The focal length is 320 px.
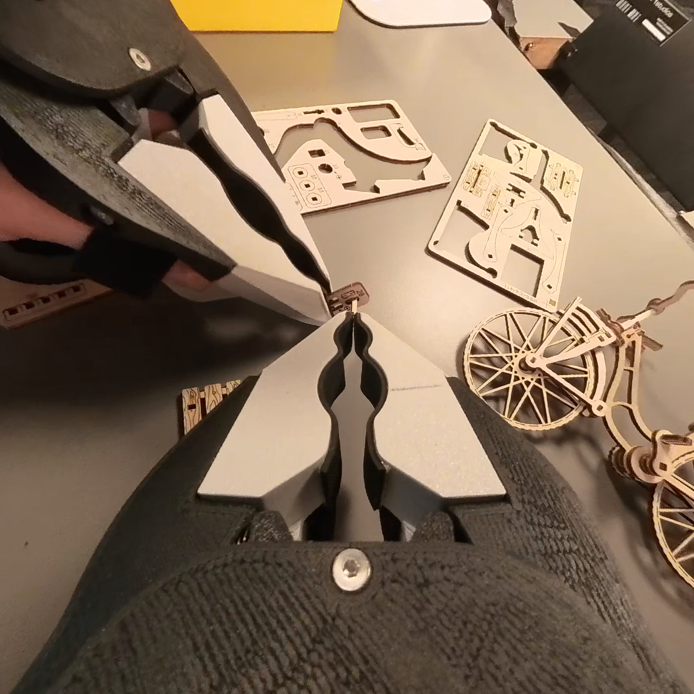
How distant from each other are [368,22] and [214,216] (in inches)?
12.79

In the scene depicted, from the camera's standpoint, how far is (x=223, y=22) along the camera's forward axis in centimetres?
24.4

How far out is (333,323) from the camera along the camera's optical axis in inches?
4.84

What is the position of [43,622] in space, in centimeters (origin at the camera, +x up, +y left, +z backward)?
(-9.1, 10.0, -11.0)

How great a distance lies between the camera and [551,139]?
0.280 meters

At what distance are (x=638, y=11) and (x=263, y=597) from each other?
587 millimetres

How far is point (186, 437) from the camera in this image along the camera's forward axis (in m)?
0.078

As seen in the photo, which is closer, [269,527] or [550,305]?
[269,527]

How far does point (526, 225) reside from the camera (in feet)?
0.745

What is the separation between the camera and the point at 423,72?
28.3 centimetres

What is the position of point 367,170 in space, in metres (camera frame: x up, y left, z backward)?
(0.122, -0.014, -0.222)

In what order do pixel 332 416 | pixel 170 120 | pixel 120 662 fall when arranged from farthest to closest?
pixel 170 120
pixel 332 416
pixel 120 662

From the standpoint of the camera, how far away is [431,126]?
0.255 m

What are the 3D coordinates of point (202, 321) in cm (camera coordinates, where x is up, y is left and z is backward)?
(1.3, 7.0, -16.0)

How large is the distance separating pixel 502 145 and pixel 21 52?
296 mm

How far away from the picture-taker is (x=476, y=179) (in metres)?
0.237

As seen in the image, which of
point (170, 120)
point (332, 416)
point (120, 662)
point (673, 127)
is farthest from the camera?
point (673, 127)

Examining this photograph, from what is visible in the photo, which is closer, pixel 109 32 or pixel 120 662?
pixel 120 662

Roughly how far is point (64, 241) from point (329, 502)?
13.5 cm

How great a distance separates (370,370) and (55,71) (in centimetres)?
10.8

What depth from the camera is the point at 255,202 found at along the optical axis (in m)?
0.135

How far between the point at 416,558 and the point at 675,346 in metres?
0.266

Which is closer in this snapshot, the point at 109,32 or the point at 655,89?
the point at 109,32
